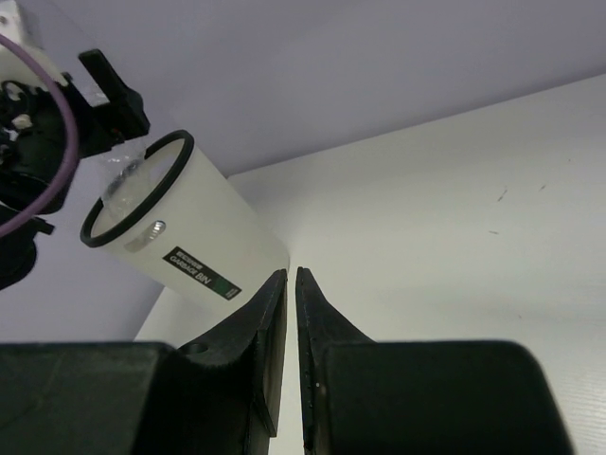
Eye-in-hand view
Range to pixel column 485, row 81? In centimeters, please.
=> 55.5 centimeters
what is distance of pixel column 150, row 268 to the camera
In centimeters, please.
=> 47.6 centimeters
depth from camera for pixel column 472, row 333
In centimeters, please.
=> 36.8 centimeters
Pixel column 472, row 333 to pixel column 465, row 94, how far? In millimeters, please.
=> 390 millimeters
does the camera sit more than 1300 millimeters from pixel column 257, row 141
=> No
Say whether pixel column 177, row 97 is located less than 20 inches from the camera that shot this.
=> No
